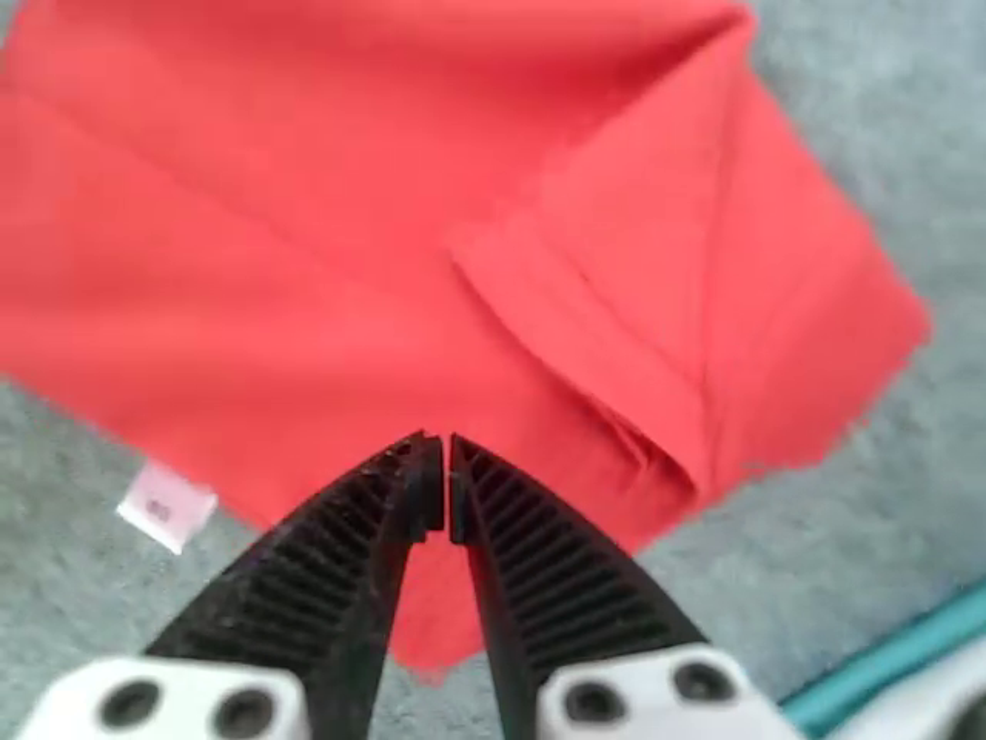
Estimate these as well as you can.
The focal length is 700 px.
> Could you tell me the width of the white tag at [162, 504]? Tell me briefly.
Somewhere near 2 cm.
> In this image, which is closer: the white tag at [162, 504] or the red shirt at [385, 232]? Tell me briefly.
The red shirt, by the look of it.
